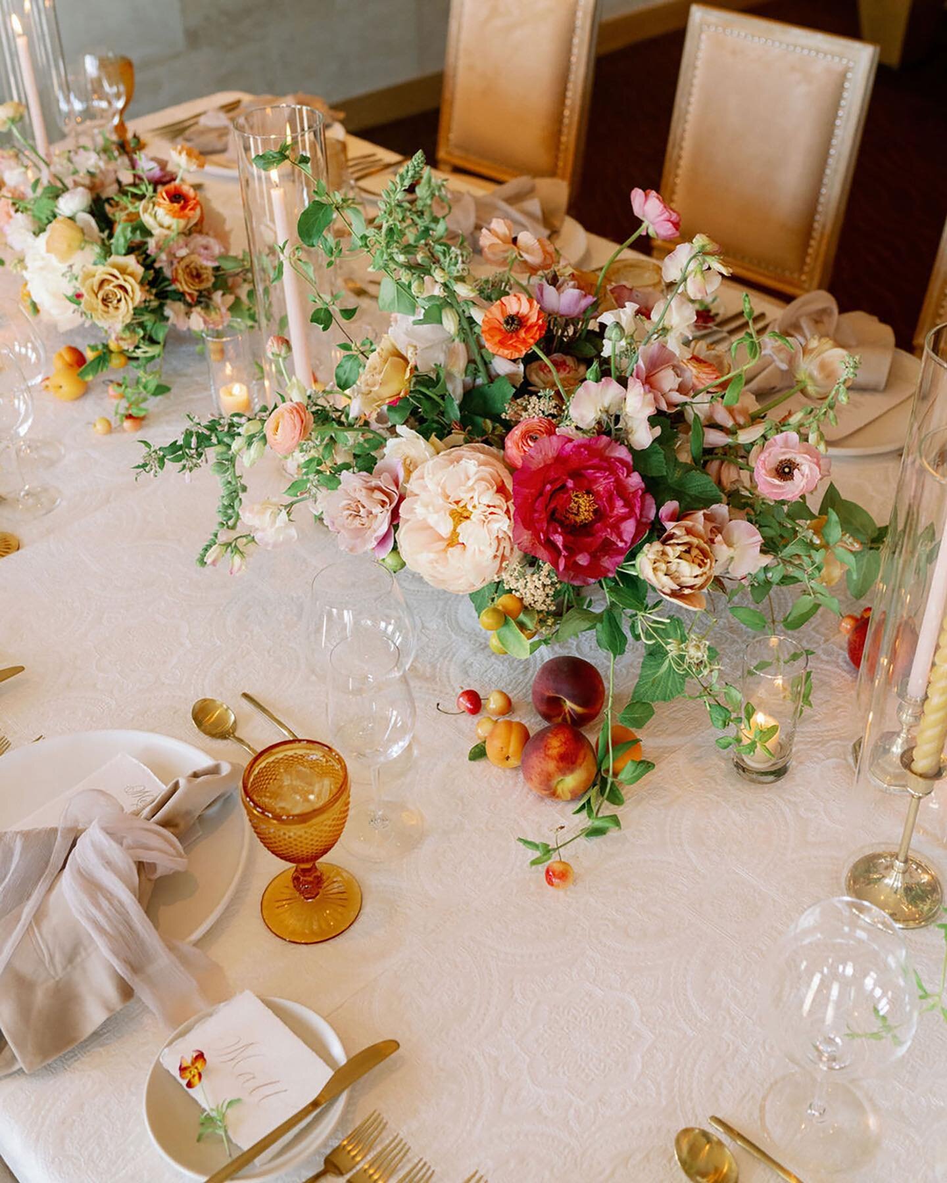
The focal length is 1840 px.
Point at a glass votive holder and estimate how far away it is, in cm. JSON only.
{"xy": [769, 708], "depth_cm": 145.1}
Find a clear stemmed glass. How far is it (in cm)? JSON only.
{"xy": [834, 1030], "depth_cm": 116.1}
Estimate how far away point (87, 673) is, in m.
1.547
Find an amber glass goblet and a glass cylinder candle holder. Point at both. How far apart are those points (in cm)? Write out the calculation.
Amber glass goblet: pixel (302, 836), depth ≈ 128.2 cm
Glass cylinder candle holder: pixel (281, 233), depth ≈ 164.1 cm
Offset across the image ≈ 49.3 cm
Depth offset = 164.1 - 128.2 = 35.9 cm
Total distance = √(offset across the image² + depth offset²) = √(49.3² + 35.9²) = 61.0 cm
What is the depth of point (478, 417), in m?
1.471
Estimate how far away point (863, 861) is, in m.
1.366
